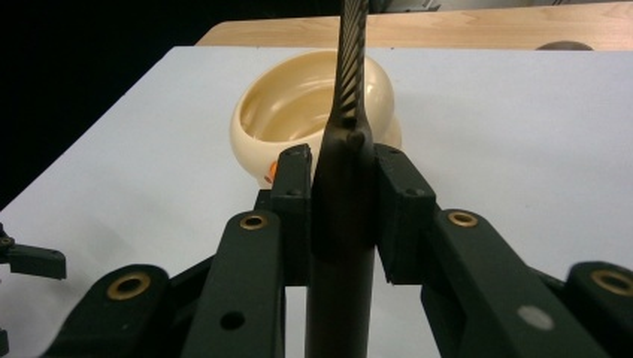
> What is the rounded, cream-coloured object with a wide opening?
It looks like a cream-coloured bowl or similar open container.
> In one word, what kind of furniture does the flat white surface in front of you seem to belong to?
Table
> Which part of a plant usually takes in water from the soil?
A plant's roots usually take in water from the soil.
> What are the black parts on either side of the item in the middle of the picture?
Your gripper's fingers
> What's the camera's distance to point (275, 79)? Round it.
Around 22 centimetres.
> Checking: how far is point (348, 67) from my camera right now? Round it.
Depth: 9 centimetres.
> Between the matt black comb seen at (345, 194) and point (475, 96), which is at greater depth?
Point (475, 96) sits farther back.
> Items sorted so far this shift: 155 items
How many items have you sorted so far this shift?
155 items
